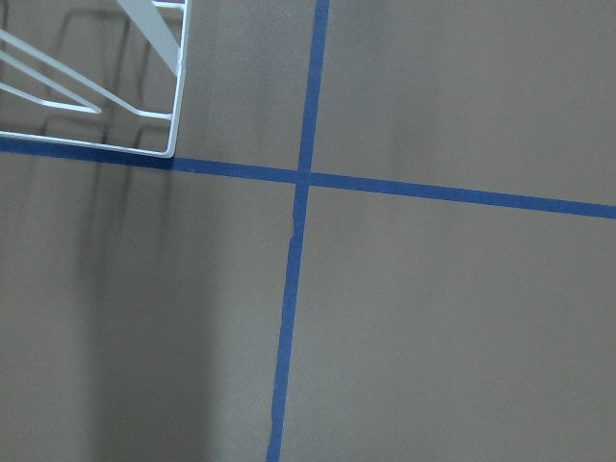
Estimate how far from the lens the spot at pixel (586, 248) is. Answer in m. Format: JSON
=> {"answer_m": 0.347}
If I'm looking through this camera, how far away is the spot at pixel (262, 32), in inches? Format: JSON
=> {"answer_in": 12.8}
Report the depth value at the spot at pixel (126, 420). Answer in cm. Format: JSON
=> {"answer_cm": 32.8}
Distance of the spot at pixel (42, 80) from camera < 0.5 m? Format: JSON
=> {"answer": true}
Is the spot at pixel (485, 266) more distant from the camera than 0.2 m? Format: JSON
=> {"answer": true}
